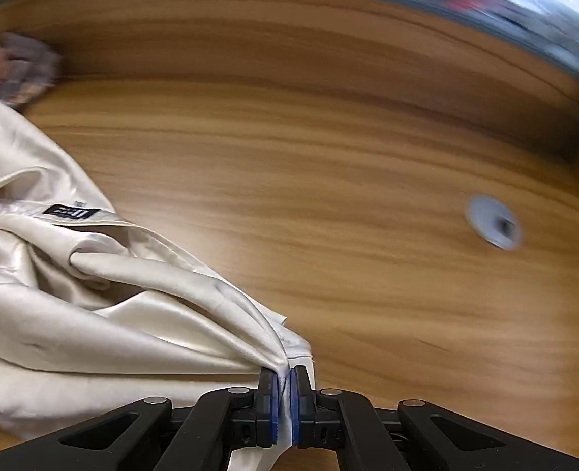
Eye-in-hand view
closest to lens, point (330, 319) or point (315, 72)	point (330, 319)
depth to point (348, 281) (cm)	25.8
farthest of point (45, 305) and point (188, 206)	point (188, 206)
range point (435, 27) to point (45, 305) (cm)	39.9
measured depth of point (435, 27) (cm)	32.4
